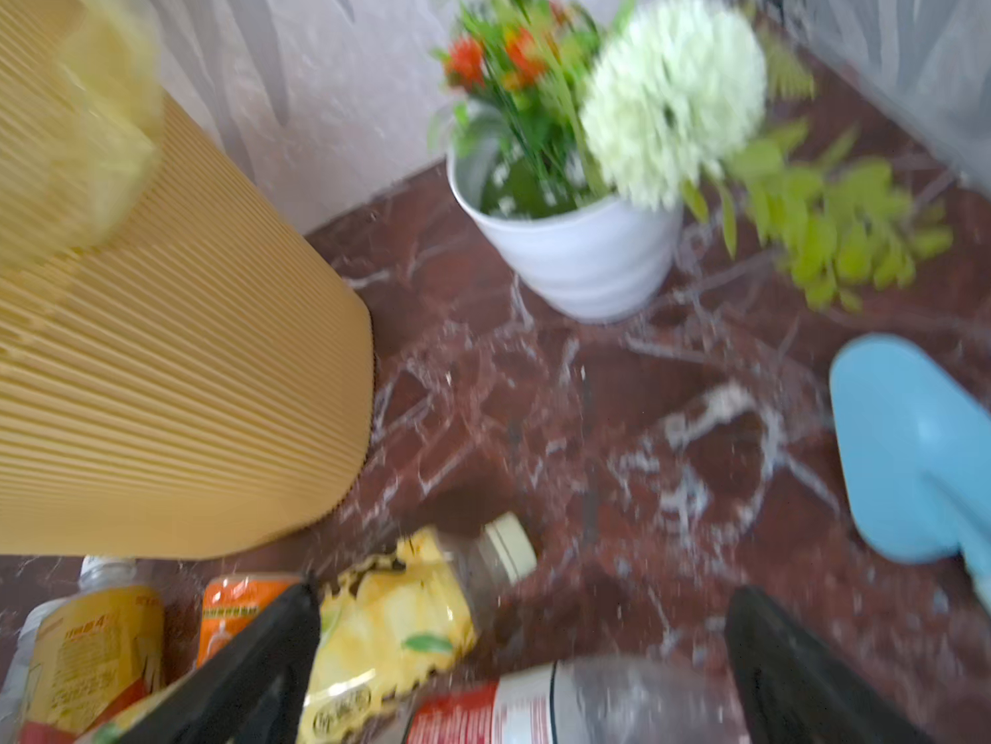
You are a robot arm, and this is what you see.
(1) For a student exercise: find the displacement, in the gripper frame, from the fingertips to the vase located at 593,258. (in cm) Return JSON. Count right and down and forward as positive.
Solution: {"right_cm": 4.1, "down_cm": -2.4, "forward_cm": 16.0}
